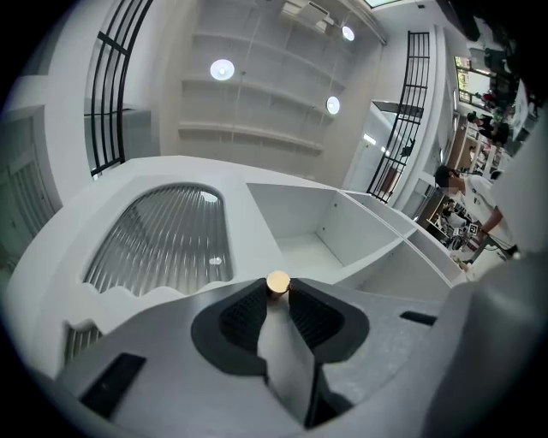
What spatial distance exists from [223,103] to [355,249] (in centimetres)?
467.8

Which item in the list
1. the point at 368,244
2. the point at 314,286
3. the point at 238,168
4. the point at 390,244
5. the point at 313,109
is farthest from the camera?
the point at 313,109

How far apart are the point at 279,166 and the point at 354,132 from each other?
325.0 cm

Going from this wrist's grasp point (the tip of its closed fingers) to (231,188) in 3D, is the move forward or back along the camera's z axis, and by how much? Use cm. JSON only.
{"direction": "forward", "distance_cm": 13.9}

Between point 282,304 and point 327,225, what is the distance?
0.50 meters

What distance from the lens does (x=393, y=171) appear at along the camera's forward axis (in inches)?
121.52

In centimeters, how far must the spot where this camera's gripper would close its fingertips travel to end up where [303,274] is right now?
35.1

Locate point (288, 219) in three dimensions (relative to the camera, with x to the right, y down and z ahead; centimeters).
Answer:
(4.5, 1.1, 49.0)

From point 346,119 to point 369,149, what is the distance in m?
1.58

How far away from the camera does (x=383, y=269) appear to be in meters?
0.33

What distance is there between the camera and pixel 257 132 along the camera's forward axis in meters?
3.80

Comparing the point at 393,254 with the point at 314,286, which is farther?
the point at 393,254

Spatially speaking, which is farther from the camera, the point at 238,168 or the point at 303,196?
the point at 238,168

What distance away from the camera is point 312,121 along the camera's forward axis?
4.05 metres

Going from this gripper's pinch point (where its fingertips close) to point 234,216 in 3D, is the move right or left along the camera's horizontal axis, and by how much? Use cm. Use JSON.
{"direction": "left", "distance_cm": 6.7}

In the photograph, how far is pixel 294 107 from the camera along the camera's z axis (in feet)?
11.76

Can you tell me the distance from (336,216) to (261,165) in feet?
15.12

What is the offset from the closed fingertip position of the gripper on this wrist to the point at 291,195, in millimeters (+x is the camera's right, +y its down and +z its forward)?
(44, -126, 323)

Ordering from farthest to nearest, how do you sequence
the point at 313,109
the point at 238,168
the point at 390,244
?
1. the point at 313,109
2. the point at 238,168
3. the point at 390,244

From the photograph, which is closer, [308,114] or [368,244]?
[368,244]

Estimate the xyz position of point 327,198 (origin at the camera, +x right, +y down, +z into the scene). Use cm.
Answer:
(21.4, -7.4, 51.4)

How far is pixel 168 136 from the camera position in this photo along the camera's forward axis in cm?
250.5

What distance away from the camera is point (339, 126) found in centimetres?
405.1

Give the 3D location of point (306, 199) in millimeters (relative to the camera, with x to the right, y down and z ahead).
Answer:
(111, -63, 470)

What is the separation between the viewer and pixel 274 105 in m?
3.40

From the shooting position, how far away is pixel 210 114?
299.9 cm

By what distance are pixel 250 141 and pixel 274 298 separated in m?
4.72
